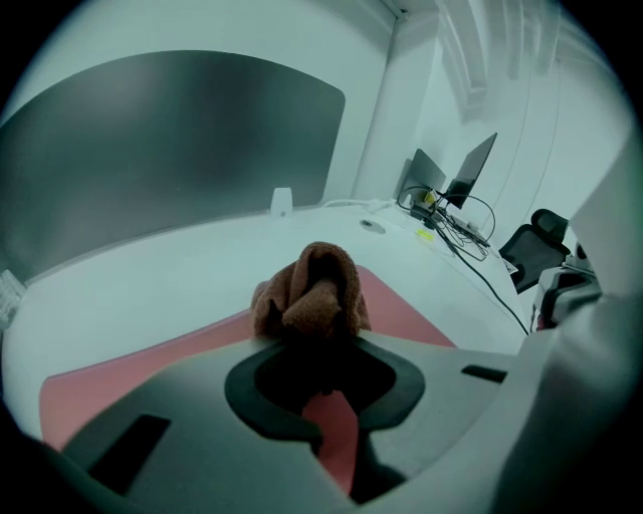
how far the cloth located at column 311, row 290 from the spot at column 220, row 332
A rough figure will do. 0.09 m
In this picture, how far from the camera is the spot at column 421, row 198? A rough figure will do. 0.77 m
Depth of the spot at column 288, row 187 minus depth of the cloth located at column 311, row 290? A rough figure will do. 0.16 m
In three-dimensional space, how far apart are the spot at column 443, row 281 and the spot at column 336, row 180? A rough figure will do. 0.59 m
Now find how far the spot at column 291, row 204 is from the spot at column 421, row 198. A rough figure will do. 0.84 m
